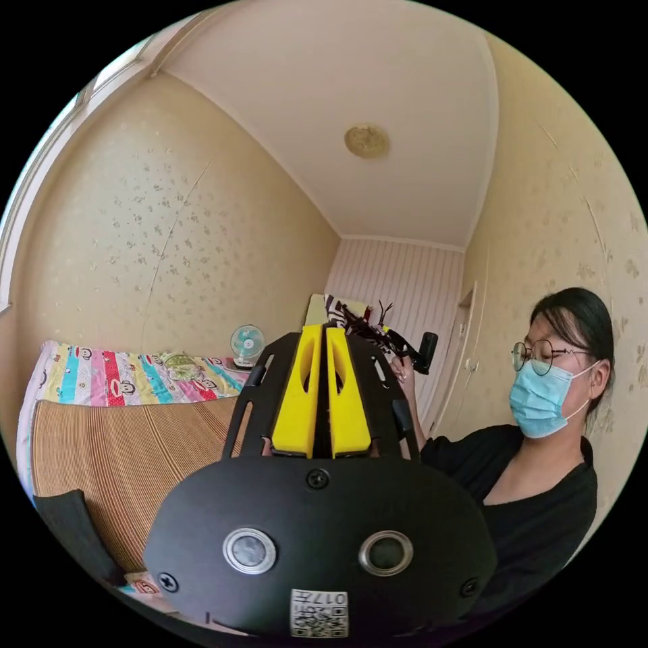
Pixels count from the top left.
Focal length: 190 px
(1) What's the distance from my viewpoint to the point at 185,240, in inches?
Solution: 54.2 in
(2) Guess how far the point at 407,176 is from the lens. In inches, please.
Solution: 65.0 in
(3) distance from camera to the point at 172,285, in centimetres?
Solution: 139.0 cm
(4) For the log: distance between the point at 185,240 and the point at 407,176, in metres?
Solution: 2.466 m
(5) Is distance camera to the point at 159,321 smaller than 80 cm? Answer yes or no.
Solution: no
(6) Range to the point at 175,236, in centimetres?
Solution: 127.5 cm
